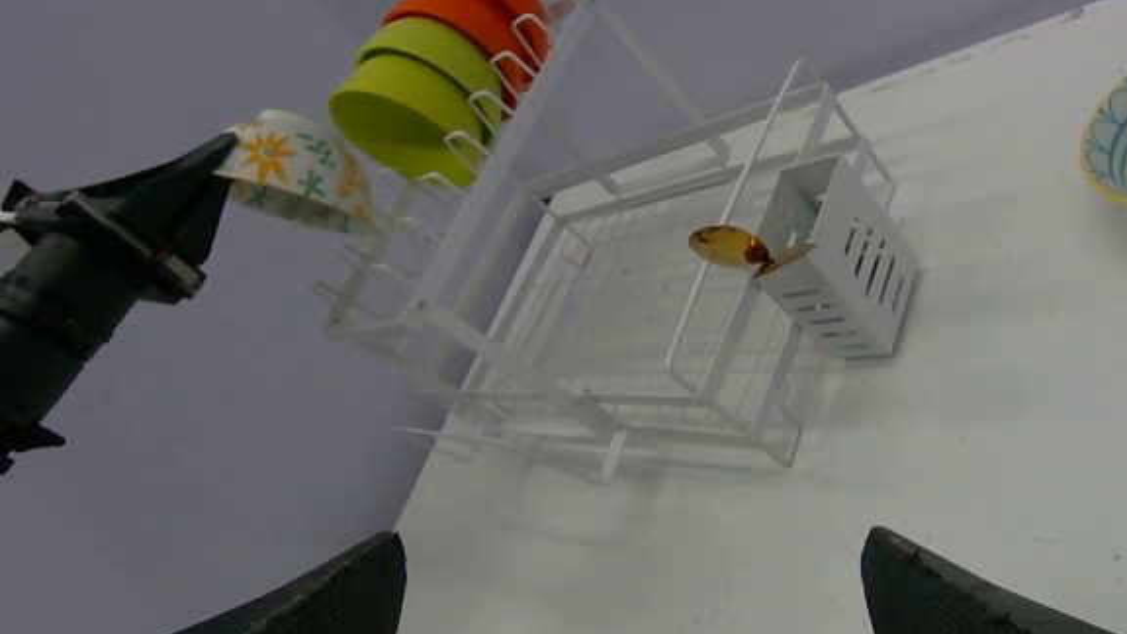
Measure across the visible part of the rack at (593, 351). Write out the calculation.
Physical size ≈ 38.1 cm
Edges: (523, 453), (667, 75)
Size in the image = sqrt((667 - 523)^2 + (453 - 75)^2) = 404 px
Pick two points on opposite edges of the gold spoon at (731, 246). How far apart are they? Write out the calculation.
Physical size ≈ 5.8 cm
Edges: (689, 237), (790, 260)
Size in the image = sqrt((790 - 689)^2 + (260 - 237)^2) = 104 px
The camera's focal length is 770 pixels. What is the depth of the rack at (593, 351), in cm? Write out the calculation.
Depth = focal length * physical size / size in the image = 770 * 38.1 / 404 = 72.6 cm
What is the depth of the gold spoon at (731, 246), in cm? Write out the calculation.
Depth = focal length * physical size / size in the image = 770 * 5.8 / 104 = 42.9 cm
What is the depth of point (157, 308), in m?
0.771
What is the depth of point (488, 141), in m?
0.572
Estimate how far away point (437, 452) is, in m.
0.921
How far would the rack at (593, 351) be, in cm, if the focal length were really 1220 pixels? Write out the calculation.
Depth = focal length * physical size / size in the image = 1220 * 38.1 / 404 = 115.1 cm
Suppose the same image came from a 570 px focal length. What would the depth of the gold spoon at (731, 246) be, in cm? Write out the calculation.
Depth = focal length * physical size / size in the image = 570 * 5.8 / 104 = 31.8 cm
